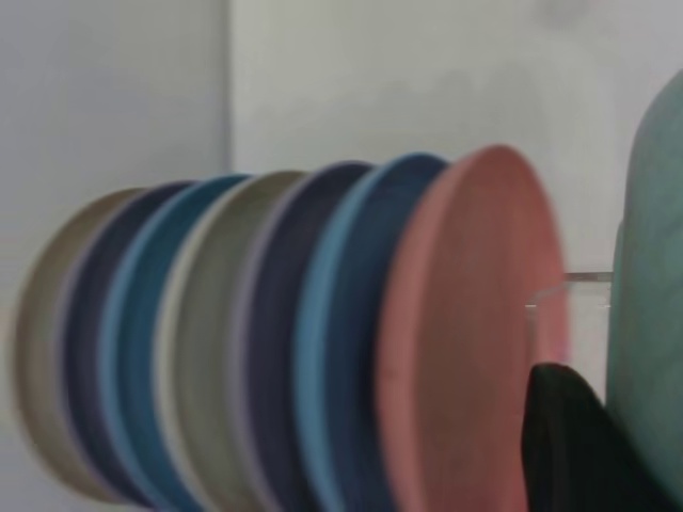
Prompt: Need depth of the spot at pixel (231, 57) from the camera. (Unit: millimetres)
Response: 538mm or so.

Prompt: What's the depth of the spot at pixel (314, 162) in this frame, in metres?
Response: The depth is 0.483m.

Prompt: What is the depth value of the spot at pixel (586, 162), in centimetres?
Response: Somewhere near 37.2cm.

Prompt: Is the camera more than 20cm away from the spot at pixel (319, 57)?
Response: Yes.

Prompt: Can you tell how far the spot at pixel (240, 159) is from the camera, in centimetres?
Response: Estimated at 52.6cm.

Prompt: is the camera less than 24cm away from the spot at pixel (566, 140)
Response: No.

